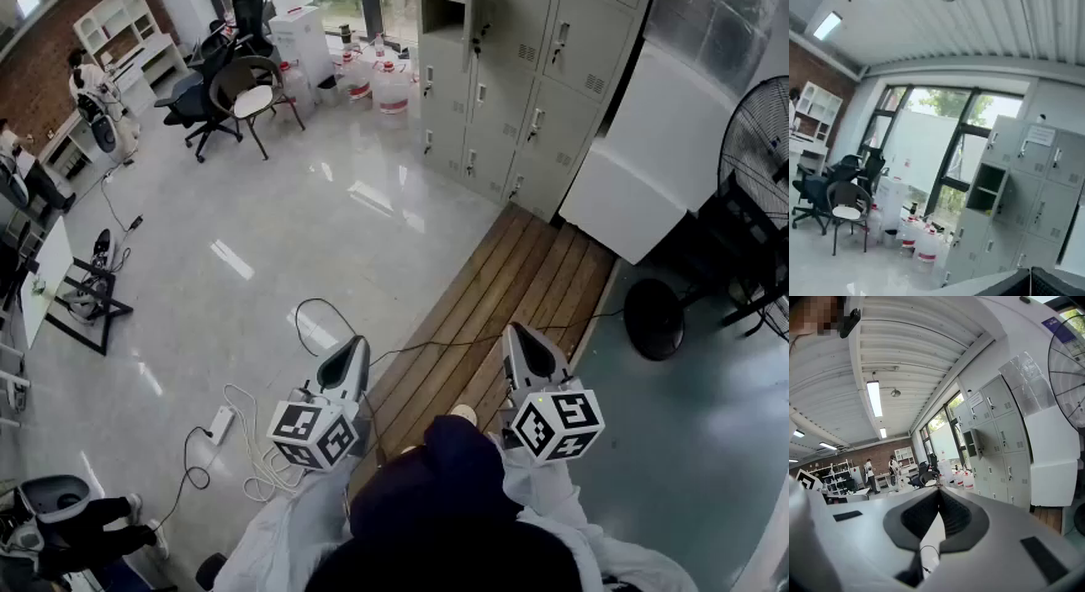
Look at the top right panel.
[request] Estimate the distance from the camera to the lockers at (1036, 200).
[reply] 3.5 feet
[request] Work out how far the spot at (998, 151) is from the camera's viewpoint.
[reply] 4.5 feet
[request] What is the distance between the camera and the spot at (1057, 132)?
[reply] 3.7 feet
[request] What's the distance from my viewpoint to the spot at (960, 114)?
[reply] 8.7 feet
